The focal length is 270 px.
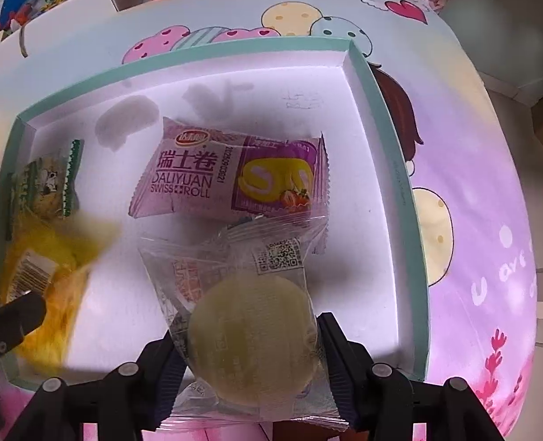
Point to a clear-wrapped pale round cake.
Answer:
[251,331]

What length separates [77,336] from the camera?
0.458 feet

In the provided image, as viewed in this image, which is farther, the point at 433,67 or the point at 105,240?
the point at 433,67

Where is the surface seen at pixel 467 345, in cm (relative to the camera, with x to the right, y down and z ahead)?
(14.8, 8.7, 14.8)

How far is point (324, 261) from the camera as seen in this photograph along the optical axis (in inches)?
6.10

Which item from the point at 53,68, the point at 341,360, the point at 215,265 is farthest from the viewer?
the point at 53,68

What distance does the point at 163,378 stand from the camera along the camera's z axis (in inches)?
2.69

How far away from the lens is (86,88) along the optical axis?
16.1cm

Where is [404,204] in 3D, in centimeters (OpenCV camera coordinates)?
(7.6, -1.0, 14.4)

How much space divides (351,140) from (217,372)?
15.7 cm

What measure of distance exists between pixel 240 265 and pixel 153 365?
46 millimetres

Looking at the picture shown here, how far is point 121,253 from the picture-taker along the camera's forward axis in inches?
6.00

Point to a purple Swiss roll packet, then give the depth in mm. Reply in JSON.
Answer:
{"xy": [220, 180], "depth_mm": 127}

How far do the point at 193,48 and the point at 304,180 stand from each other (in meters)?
0.126

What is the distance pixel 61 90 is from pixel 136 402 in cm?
22.7

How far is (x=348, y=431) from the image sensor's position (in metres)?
0.132

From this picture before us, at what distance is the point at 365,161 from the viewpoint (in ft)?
0.558

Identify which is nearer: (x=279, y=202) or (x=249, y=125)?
(x=279, y=202)

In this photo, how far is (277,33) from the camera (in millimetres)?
197
